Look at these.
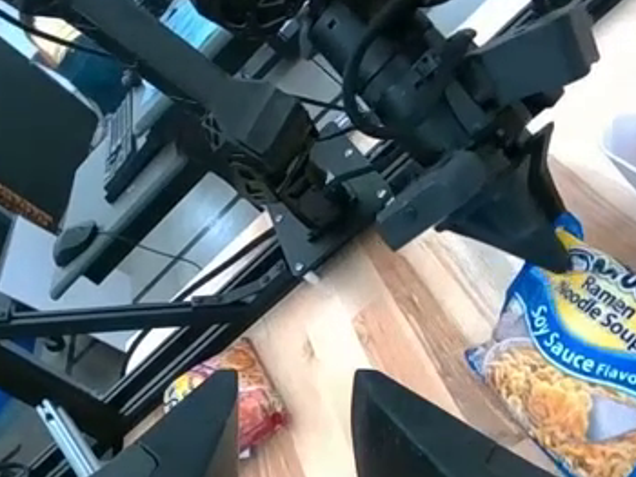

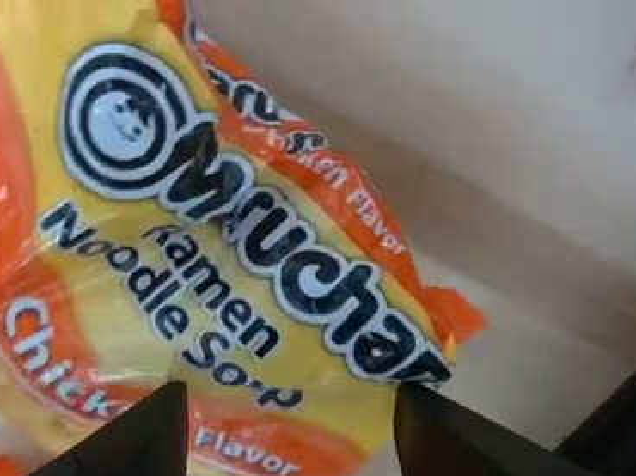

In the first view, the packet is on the right.
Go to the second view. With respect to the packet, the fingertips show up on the right side of the frame.
